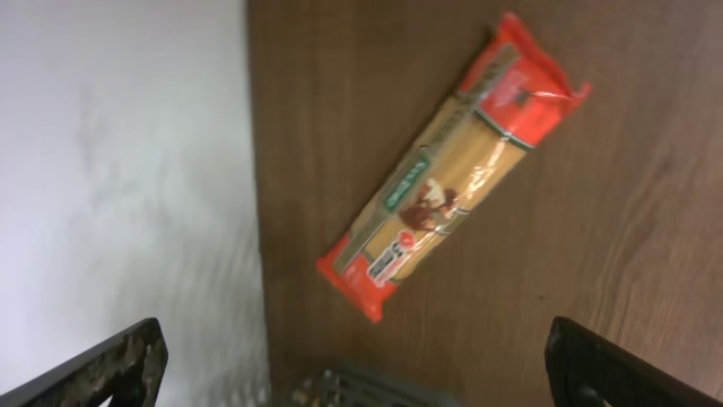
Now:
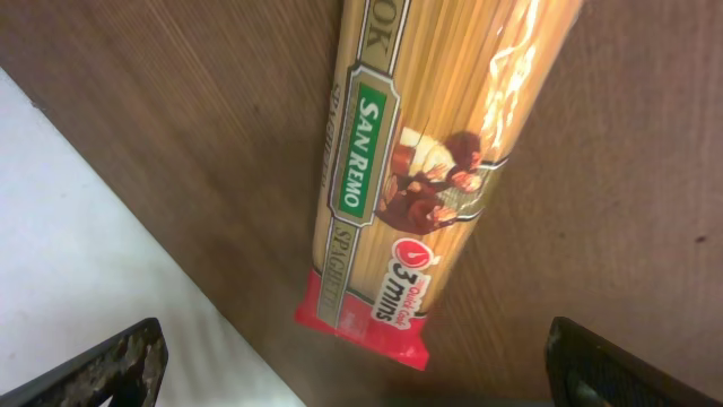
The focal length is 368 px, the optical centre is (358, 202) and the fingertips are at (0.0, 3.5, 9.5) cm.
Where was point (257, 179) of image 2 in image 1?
[343, 175]
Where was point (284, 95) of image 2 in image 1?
[384, 144]
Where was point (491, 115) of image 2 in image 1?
[466, 189]
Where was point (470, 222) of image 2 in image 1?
[441, 235]
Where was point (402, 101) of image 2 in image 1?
[435, 167]
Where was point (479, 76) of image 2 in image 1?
[467, 172]
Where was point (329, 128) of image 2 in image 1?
[398, 164]
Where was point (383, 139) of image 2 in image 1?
[420, 178]
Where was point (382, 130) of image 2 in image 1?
[421, 175]
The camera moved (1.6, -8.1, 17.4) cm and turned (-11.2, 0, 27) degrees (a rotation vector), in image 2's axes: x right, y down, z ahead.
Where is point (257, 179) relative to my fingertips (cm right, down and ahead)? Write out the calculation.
Match in image 1: (343, 175)
Lens distortion: small
Without the rotation = (343, 175) rotated by (11.2, 0, -27) degrees = (315, 114)
Parallax in y = 114 - 179 = -65 px
Pixels from centre = 114 - 202 = -88 px
Depth = (focal length · move down - pixels from centre · move ahead) / parallax = (368 · (-8.1) - (-88) · 17.4) / (-65) = (-2980.8 - (-1531.2)) / (-65) = -1449.6 / (-65) = 22.3 cm
Right of the camera = (x - centre x) · depth / focal length = (257 - 358) · 22.3 / 368 = -6.1 cm
Down from the camera = (y - centre y) · depth / focal length = (179 - 202) · 22.3 / 368 = -1.4 cm
Offset = (right, down, depth) - fingertips = (-6.1, -1.4, 22.3) - (0.0, 3.5, 9.5) = (-6.1, -4.9, 12.8) cm
Between the fingers? no
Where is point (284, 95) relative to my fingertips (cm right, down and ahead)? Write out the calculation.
Match in image 1: (384, 144)
Lens distortion: small
Without the rotation = (384, 144) rotated by (11.2, 0, -27) degrees = (337, 64)
Parallax in x = 337 - 284 = 53 px
Pixels from centre = 337 - 358 = -21 px
Depth = (focal length · move right - pixels from centre · move ahead) / parallax = (368 · 1.6 - (-21) · 17.4) / 53 = (588.8 - (-365.4)) / 53 = 954.2 / 53 = 18.0 cm
Right of the camera = (x - centre x) · depth / focal length = (284 - 358) · 18.0 / 368 = -3.6 cm
Down from the camera = (y - centre y) · depth / focal length = (95 - 202) · 18.0 / 368 = -5.2 cm
Offset = (right, down, depth) - fingertips = (-3.6, -5.2, 18.0) - (0.0, 3.5, 9.5) = (-3.6, -8.7, 8.5) cm
Between the fingers? no
